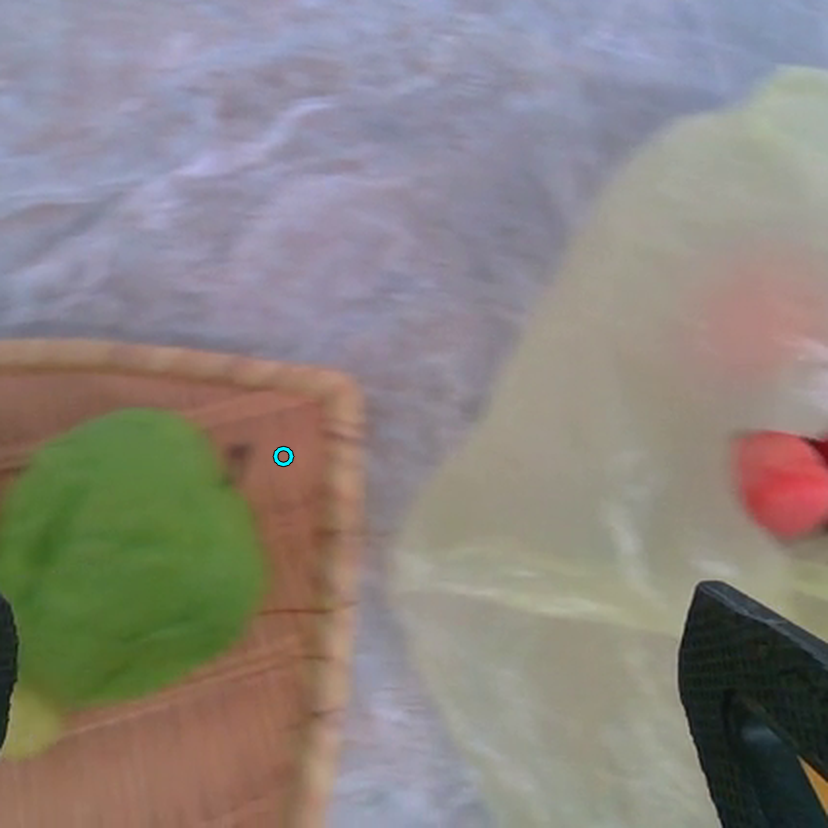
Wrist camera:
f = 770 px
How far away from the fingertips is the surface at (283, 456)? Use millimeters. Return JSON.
{"answer_mm": 144}

